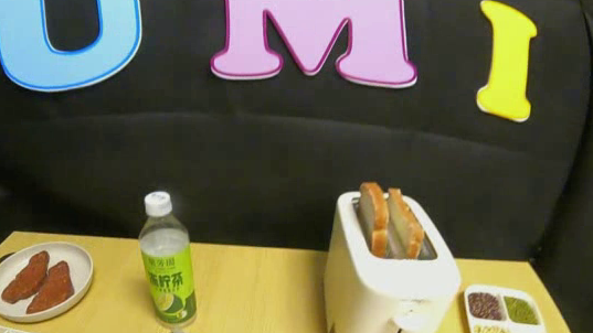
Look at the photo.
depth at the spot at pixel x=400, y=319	32 centimeters
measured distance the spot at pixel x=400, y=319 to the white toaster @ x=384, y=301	3 centimeters
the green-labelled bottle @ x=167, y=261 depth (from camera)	37 centimeters
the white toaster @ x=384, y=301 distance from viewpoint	32 centimeters
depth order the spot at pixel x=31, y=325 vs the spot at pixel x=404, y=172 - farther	the spot at pixel x=404, y=172
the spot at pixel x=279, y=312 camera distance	46 centimeters
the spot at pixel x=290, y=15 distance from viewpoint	54 centimeters
